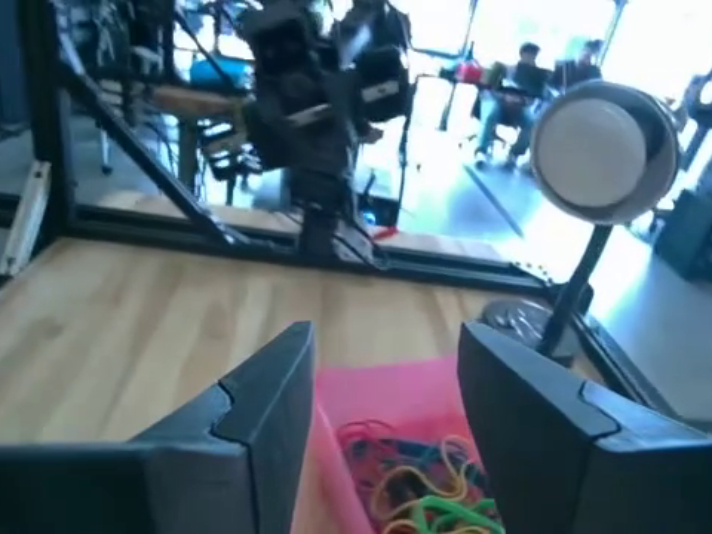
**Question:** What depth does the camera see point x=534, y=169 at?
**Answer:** Roughly 47.3 centimeters

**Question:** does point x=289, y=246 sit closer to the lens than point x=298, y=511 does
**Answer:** No

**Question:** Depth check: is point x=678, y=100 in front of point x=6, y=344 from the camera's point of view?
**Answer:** No

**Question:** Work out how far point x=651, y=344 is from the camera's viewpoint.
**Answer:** Roughly 239.4 centimeters

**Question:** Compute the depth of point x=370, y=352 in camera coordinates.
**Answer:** Roughly 56.5 centimeters

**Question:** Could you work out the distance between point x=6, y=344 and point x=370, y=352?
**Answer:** Roughly 37.5 centimeters

